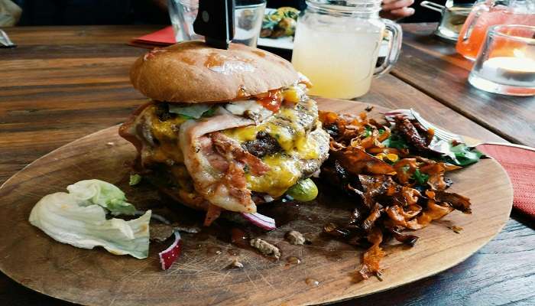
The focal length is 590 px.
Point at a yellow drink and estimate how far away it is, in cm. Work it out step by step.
Location: (338, 56)
Edges: (292, 62), (377, 52)
Apparent span = sqrt((377 - 292)^2 + (62 - 52)^2) = 86 px
Physical span: about 7.9 cm
Depth = focal length * physical span / apparent span = 590 * 7.9 / 86 = 54.2 cm
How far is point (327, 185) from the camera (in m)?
0.419
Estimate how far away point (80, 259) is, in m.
0.331
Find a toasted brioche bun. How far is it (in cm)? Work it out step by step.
Location: (209, 73)
Edges: (130, 73), (295, 72)
Apparent span = sqrt((295 - 130)^2 + (73 - 72)^2) = 165 px
Physical span: about 10.4 cm
Depth = focal length * physical span / apparent span = 590 * 10.4 / 165 = 37.2 cm
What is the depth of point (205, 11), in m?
0.388
